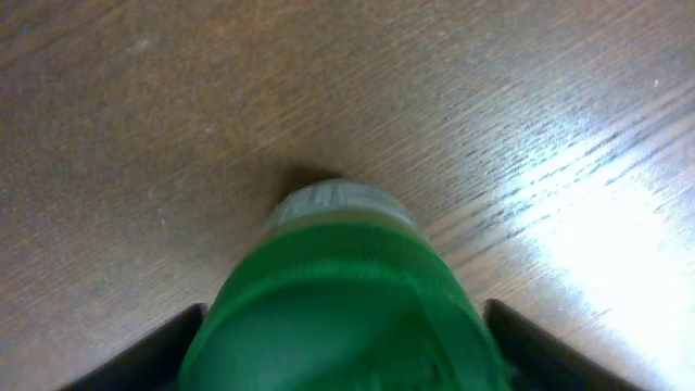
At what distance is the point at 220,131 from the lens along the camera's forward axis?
0.137 meters

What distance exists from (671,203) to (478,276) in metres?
0.109

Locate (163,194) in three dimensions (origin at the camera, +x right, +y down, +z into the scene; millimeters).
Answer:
(-74, -1, 140)

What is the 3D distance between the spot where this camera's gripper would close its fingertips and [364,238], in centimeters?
2.3

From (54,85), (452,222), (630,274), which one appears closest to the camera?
(54,85)

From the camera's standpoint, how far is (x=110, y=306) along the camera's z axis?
0.486 ft

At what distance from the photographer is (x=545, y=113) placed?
156 millimetres

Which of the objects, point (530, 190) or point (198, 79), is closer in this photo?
point (198, 79)

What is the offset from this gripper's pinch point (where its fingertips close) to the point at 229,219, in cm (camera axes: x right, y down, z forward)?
(-4.9, -2.4, 5.1)

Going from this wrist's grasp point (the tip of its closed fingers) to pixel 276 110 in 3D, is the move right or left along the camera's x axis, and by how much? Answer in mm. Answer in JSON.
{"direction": "left", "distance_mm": 28}

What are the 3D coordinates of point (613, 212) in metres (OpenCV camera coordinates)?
(0.133, 0.008, 0.176)

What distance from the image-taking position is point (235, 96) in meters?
0.135

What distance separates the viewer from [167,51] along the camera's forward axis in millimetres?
127

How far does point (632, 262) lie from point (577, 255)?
0.117ft

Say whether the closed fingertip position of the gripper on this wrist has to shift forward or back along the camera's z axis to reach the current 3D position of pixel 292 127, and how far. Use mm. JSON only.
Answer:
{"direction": "forward", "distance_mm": 46}

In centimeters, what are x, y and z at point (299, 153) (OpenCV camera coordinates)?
(-2.1, -1.7, 14.4)

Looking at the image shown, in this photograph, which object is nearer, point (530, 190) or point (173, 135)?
point (173, 135)

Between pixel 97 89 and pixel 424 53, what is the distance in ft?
0.407

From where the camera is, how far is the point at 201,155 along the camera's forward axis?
0.138 metres

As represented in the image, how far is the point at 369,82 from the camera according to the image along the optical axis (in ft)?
0.463

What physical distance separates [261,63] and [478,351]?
0.119 metres

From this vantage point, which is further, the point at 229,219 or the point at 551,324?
the point at 551,324

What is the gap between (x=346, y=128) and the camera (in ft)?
0.474

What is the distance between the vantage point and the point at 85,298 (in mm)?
146

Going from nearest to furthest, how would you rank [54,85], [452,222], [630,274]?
[54,85] < [452,222] < [630,274]

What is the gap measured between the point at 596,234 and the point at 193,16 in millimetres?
207

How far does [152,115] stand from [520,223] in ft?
0.546
